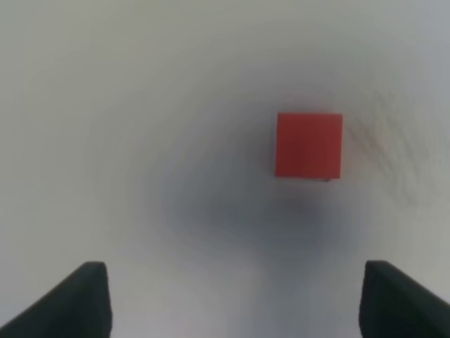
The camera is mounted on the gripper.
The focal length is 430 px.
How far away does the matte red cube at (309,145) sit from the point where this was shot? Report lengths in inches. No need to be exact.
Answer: about 11 in
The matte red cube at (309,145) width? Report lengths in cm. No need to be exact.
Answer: about 4 cm
